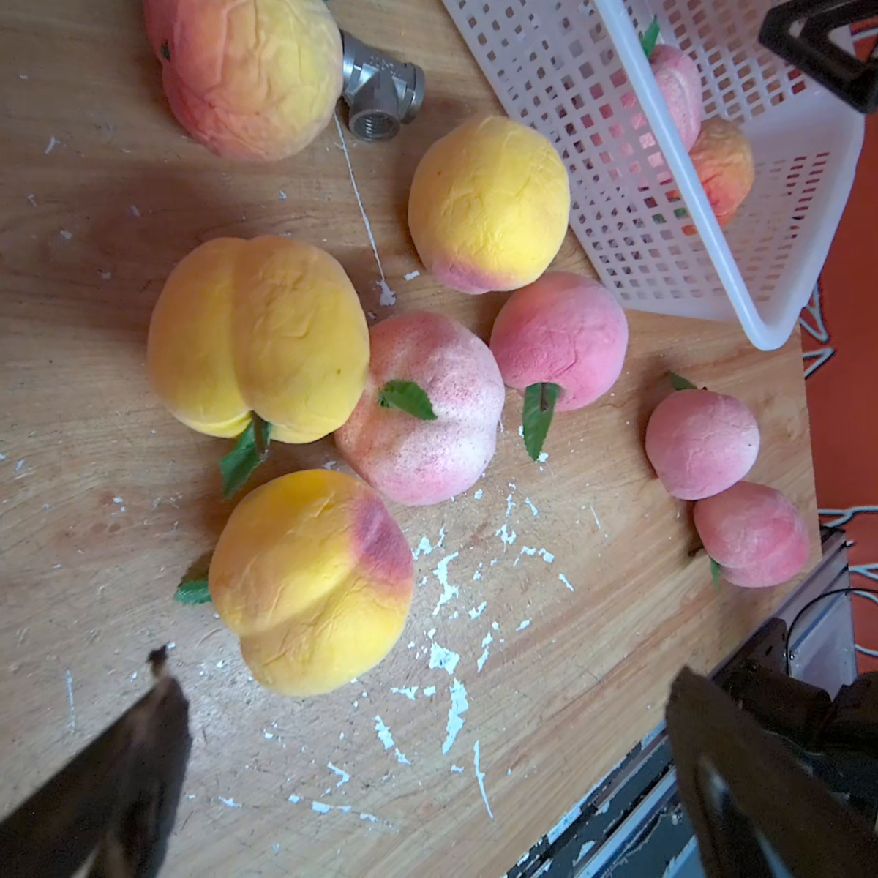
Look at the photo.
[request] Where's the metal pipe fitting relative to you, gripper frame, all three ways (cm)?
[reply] left 1.4, then up 11.9, then forward 22.2
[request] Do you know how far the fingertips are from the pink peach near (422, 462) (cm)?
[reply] 10.9
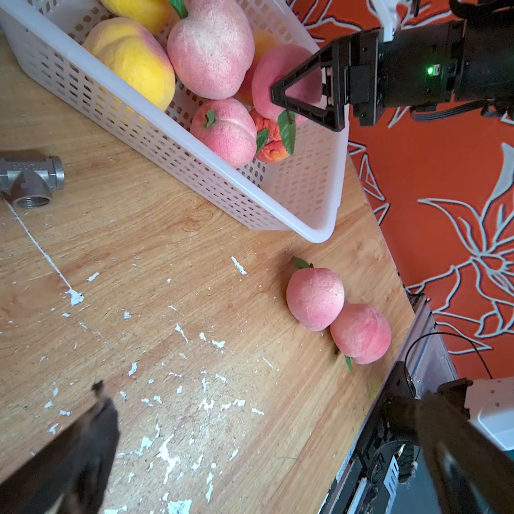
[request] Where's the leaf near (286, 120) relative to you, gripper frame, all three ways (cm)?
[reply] right 3.2, then up 6.2, then forward 28.4
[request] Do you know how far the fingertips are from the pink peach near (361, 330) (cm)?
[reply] 32.8
